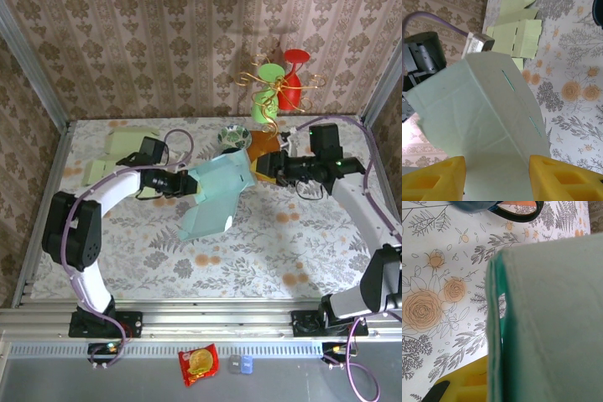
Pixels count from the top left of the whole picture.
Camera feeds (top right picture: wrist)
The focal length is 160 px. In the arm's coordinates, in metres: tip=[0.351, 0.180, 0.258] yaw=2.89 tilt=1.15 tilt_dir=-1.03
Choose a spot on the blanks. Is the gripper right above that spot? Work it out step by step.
Blanks: at (519, 31)
Spot straight below the gripper: (505, 161)
Offset right in the image ≈ -0.208 m, after correcting for the viewing angle (in raw pixels, the point is right of the landing spot)
Offset up in the image ≈ 0.310 m
Image right, in the arm's axes = (cos(yaw), sin(yaw)) = (cos(2.89), sin(2.89)) = (-0.969, 0.249)
Image up, in the arm's axes = (-sin(yaw), cos(yaw)) = (-0.249, -0.969)
Move = offset right × image right + offset up × image up = -0.208 × (-0.969, 0.249) + 0.310 × (-0.249, -0.969) = (0.124, -0.352) m
Target = tip + move = (0.351, 0.180) + (0.124, -0.352) = (0.475, -0.172) m
Distance to move = √(0.124² + (-0.352)²) = 0.373 m
Lined up (within 0.02 m)? 0.373 ≥ 0.02, so no
